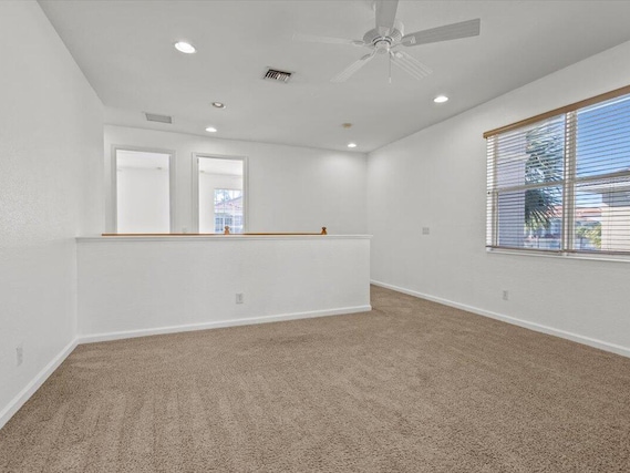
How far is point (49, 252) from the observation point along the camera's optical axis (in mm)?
2523

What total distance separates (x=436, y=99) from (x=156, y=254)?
374 centimetres

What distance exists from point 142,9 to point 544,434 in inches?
150

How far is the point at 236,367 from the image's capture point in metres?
2.56

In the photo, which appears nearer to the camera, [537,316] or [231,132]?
[537,316]

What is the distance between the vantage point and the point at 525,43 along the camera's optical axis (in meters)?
2.72

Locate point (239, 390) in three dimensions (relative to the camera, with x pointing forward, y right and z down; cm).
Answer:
(218, -50, 104)

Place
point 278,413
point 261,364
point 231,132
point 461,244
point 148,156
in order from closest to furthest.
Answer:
point 278,413
point 261,364
point 461,244
point 231,132
point 148,156

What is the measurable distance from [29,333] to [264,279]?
2079 mm

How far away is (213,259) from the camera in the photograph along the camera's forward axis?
11.8 ft

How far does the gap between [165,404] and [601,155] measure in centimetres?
411

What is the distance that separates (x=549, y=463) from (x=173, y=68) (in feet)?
13.8

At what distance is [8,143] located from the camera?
195 cm

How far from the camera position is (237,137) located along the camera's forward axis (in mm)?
5802

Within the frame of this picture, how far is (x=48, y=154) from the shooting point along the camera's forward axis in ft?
8.17

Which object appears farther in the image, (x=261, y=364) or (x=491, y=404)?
(x=261, y=364)

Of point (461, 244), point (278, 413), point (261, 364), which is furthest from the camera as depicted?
point (461, 244)

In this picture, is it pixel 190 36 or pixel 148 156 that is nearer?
pixel 190 36

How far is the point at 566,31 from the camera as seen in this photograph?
2.54 meters

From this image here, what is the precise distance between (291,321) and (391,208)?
3196 millimetres

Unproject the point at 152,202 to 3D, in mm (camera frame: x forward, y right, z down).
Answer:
(8975, -4445, -943)

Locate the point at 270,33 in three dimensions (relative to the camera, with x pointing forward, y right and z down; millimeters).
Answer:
(2712, -368, -1708)

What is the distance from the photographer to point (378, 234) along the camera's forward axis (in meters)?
6.46
